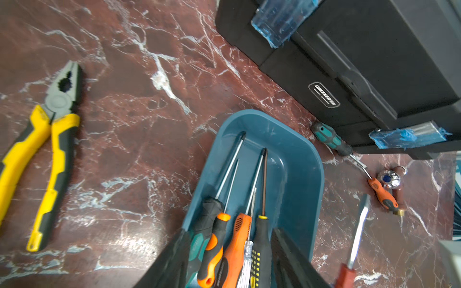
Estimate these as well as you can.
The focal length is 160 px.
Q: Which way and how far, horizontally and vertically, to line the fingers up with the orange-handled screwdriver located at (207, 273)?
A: 0.026 meters left; 0.123 meters down
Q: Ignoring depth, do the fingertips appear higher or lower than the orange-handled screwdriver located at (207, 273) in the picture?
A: higher
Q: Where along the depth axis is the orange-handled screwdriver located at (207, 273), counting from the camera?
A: 0.188 meters
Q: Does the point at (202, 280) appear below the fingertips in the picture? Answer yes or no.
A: yes
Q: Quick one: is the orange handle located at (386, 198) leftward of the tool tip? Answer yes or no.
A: no
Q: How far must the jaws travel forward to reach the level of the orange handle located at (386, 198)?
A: 0.201 meters
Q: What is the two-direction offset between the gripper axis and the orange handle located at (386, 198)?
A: 0.344 meters right; 0.172 meters down
